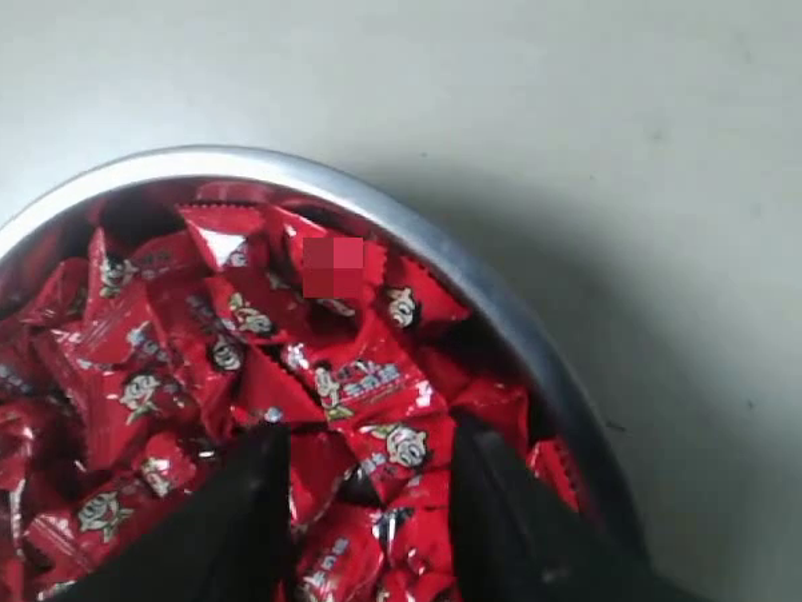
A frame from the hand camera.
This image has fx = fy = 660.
Determine the vertical component, in the gripper camera image, of the bowl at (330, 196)'s offset from the gripper's pointing line.
up: 39 mm
Along the tool's pointing axis, how far past the tip is the bowl?
52 mm
